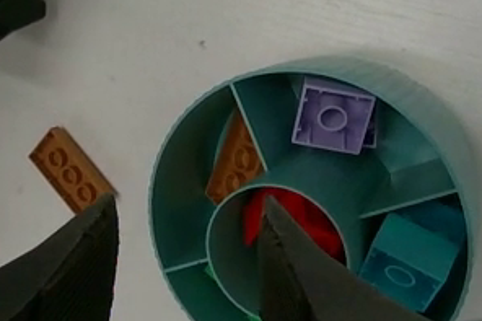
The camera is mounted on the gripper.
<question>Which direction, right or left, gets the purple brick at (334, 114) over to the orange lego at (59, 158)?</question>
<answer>left</answer>
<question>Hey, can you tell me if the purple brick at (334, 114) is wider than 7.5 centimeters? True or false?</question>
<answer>False</answer>
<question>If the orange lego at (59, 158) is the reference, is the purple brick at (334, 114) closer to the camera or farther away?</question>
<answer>closer</answer>
